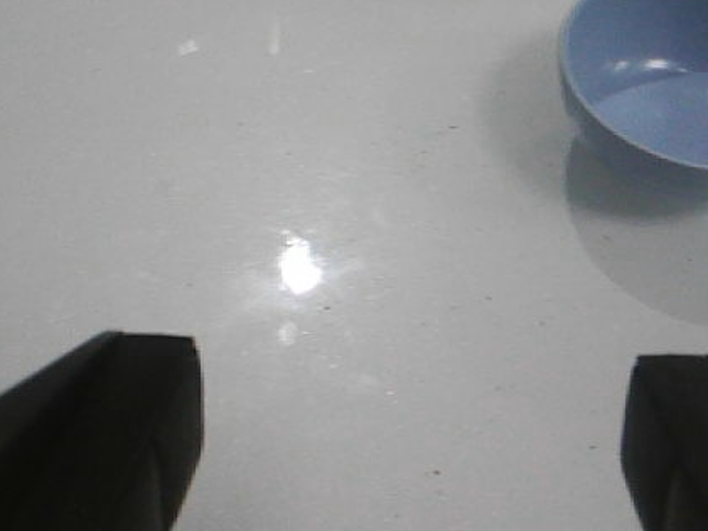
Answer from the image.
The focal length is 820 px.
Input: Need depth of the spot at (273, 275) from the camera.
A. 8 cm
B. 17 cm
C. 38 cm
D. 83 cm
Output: C
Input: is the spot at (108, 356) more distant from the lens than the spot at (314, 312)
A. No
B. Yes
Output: A
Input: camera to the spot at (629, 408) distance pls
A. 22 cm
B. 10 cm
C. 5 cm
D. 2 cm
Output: B
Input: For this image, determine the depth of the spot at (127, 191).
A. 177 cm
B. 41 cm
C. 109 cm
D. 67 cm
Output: B
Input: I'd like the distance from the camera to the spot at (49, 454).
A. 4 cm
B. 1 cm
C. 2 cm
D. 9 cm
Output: D
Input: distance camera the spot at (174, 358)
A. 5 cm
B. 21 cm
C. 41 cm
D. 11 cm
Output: D
